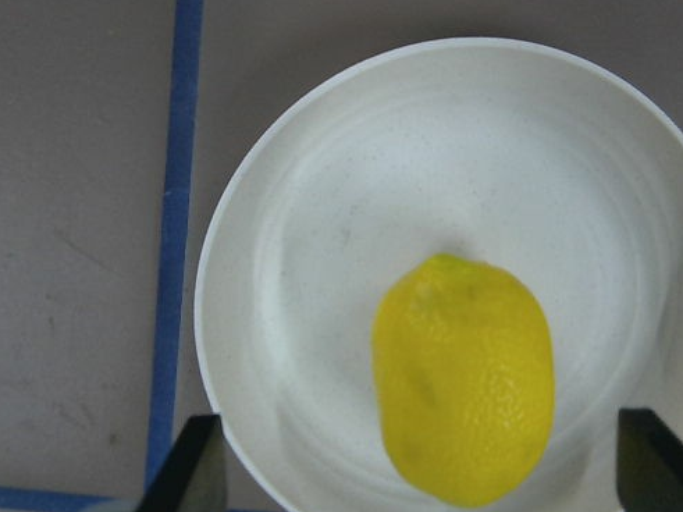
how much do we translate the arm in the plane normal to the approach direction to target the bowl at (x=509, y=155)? Right by 4.2 centimetres / up by 6.2 centimetres
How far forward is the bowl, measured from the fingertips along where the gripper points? 9.6 centimetres
